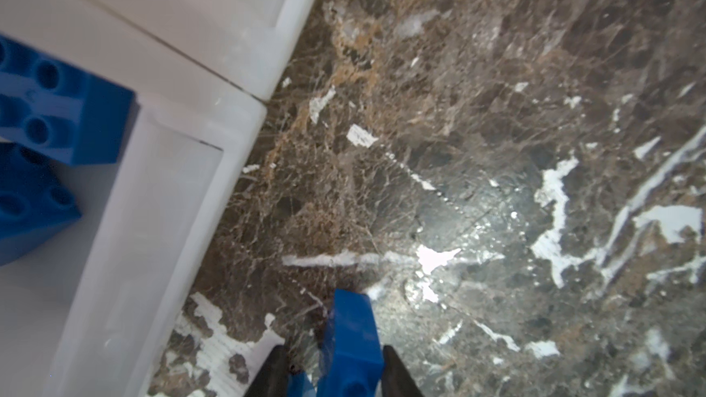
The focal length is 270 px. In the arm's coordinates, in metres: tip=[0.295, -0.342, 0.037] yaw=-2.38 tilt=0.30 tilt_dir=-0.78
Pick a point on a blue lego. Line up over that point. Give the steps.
Blue lego: at (29, 98)
Where the gripper would land: (333, 359)
Error right in the image ≈ -0.093 m
Error up in the image ≈ 0.083 m
Image right, in the arm's axes = (cos(yaw), sin(yaw)) = (cos(-2.38), sin(-2.38)) = (-0.724, -0.690)
Image up, in the arm's axes = (-sin(yaw), cos(yaw)) = (0.690, -0.724)
Move = error right × image right + error up × image up = -0.093 × (-0.724, -0.690) + 0.083 × (0.690, -0.724) = (0.125, 0.004) m
Target = tip + move = (0.295, -0.342) + (0.125, 0.004) = (0.420, -0.338) m
Length of the move = √(0.125² + 0.004²) = 0.125 m
Lined up before the move (within 0.02 m)? 0.125 ≥ 0.02, so no
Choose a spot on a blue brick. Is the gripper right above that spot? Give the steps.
Blue brick: at (351, 356)
Where the gripper would land: (333, 359)
Error right in the image ≈ 0.006 m
Error up in the image ≈ 0.011 m
Image right, in the arm's axes = (cos(yaw), sin(yaw)) = (cos(-2.38), sin(-2.38)) = (-0.724, -0.690)
Image up, in the arm's axes = (-sin(yaw), cos(yaw)) = (0.690, -0.724)
Move = error right × image right + error up × image up = 0.006 × (-0.724, -0.690) + 0.011 × (0.690, -0.724) = (0.003, -0.012) m
Target = tip + move = (0.295, -0.342) + (0.003, -0.012) = (0.298, -0.354) m
Length of the move = √(0.003² + (-0.012)²) = 0.012 m
Lined up (within 0.02 m)? 0.012 < 0.02, so yes
